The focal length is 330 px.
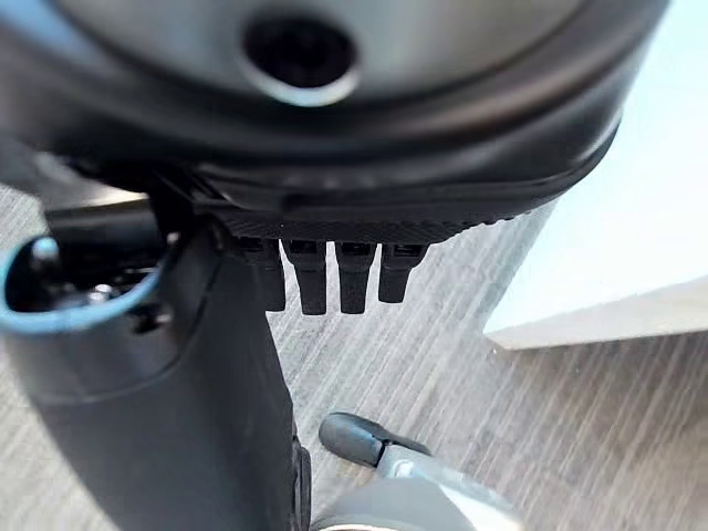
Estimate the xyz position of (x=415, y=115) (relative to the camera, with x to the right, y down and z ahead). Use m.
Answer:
(0.010, -0.025, 0.051)

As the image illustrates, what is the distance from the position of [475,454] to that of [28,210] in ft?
3.075

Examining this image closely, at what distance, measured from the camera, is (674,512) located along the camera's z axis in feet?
1.918

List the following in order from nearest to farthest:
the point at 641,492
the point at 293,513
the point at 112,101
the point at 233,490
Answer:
the point at 112,101 < the point at 233,490 < the point at 293,513 < the point at 641,492

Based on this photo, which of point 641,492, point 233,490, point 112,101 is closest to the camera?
point 112,101

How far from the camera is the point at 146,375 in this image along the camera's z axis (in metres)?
0.045

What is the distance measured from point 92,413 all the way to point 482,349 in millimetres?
668

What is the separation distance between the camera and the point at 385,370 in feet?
2.116

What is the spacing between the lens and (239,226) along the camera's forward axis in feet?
0.227

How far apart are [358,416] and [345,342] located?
13.9 centimetres

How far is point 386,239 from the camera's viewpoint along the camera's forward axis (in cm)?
9.1

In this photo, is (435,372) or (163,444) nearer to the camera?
(163,444)

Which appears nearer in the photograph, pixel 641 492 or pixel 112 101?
pixel 112 101

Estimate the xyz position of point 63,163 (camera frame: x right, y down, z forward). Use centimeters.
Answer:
(-4.3, -1.7, 4.9)

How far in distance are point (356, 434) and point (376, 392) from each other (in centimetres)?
10.7

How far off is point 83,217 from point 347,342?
625 mm

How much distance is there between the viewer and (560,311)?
16.75 inches

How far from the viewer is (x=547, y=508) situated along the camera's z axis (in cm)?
60.1

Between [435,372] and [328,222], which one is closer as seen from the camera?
[328,222]

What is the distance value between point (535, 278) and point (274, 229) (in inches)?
22.49

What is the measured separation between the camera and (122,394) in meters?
0.045

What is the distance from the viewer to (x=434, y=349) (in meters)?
0.644

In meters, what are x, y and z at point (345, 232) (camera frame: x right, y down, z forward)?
(-0.002, -0.011, 0.082)
